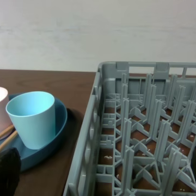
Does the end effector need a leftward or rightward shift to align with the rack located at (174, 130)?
Pretty sure it's right.
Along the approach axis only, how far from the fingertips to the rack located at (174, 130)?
0.211 metres in the pointing direction.
